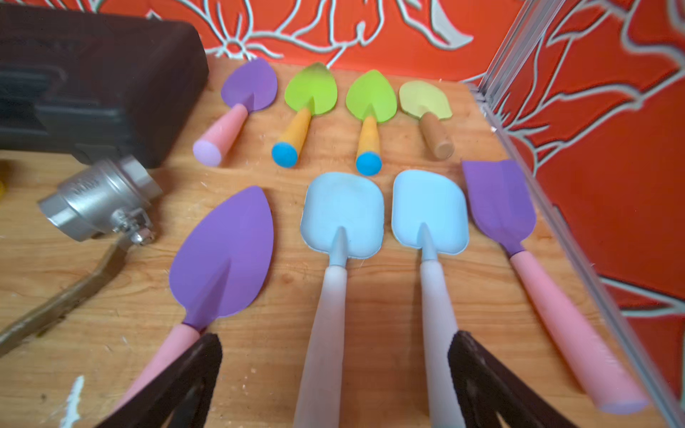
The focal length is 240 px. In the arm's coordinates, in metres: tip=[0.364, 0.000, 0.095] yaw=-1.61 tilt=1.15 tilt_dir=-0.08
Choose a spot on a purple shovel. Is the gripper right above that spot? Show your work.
Purple shovel: pixel (222, 260)
Where the gripper would land: (327, 370)
Gap right in the image ≈ -0.086 m
Gap up in the image ≈ 0.070 m
Image right, in the arm's axes = (cos(yaw), sin(yaw)) = (cos(-1.61), sin(-1.61)) = (-0.039, -0.999)
Image up, in the arm's axes = (-sin(yaw), cos(yaw)) = (0.999, -0.039)
Move = gap right · image right + gap up · image up = -0.086 · (-0.039, -0.999) + 0.070 · (0.999, -0.039) = (0.073, 0.083) m
Goal = tip + move = (0.364, 0.000) + (0.073, 0.083) = (0.437, 0.083) m
Distance to move = √(0.073² + 0.083²) = 0.111 m
Lined up (within 0.02 m)? 0.111 ≥ 0.02, so no
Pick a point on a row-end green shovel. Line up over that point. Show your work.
Row-end green shovel: pixel (312, 90)
Where the gripper would land: (327, 370)
Gap right in the image ≈ -0.032 m
Gap up in the image ≈ 0.323 m
Image right, in the arm's axes = (cos(yaw), sin(yaw)) = (cos(-1.61), sin(-1.61)) = (-0.039, -0.999)
Image up, in the arm's axes = (-sin(yaw), cos(yaw)) = (0.999, -0.039)
Move = gap right · image right + gap up · image up = -0.032 · (-0.039, -0.999) + 0.323 · (0.999, -0.039) = (0.324, 0.019) m
Goal = tip + move = (0.364, 0.000) + (0.324, 0.019) = (0.688, 0.019) m
Distance to move = √(0.324² + 0.019²) = 0.325 m
Lined up to begin with (within 0.02 m)? 0.325 ≥ 0.02, so no
